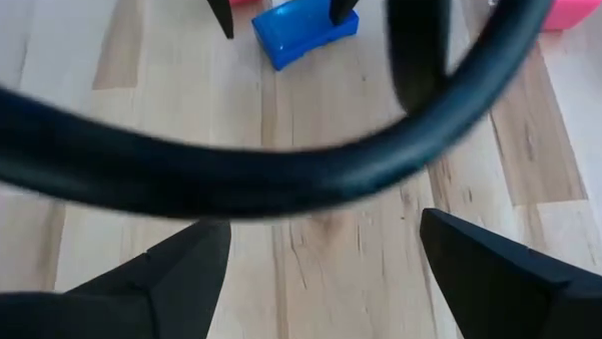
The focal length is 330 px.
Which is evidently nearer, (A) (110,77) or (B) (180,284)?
(B) (180,284)

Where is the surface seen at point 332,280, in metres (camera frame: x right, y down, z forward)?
(0.017, 0.061, 0.180)

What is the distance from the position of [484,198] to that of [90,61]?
0.897ft

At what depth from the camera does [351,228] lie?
0.19 metres

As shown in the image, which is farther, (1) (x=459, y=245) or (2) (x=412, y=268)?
(2) (x=412, y=268)

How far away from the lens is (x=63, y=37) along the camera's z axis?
0.23m

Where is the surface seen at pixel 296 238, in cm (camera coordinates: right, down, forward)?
(-0.2, 3.9, 18.7)

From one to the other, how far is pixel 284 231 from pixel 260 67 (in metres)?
0.11

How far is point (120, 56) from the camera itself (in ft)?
0.74

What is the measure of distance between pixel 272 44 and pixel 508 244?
0.17m

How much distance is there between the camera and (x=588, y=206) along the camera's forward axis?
0.606 feet

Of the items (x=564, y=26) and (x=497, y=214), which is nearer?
(x=497, y=214)

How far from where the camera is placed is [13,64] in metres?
0.23

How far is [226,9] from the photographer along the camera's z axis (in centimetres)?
17.1

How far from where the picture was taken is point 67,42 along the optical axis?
0.754ft

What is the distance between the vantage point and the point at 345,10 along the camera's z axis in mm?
198

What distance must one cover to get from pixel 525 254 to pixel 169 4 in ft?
0.85
